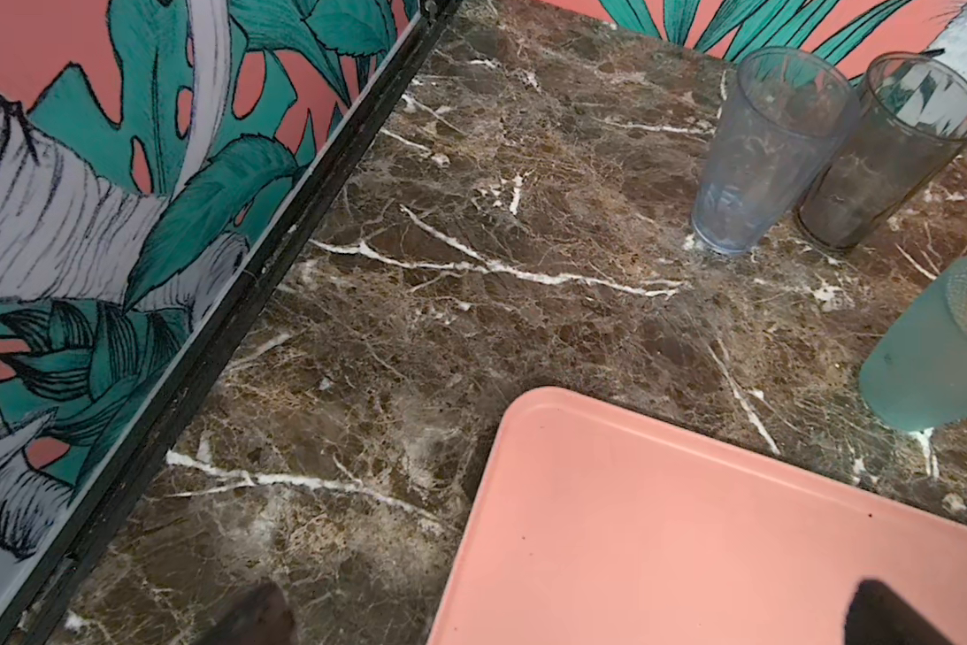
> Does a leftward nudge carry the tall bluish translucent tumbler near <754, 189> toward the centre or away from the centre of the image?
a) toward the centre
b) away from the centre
a)
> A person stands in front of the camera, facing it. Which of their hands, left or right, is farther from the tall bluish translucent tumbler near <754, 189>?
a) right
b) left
a)
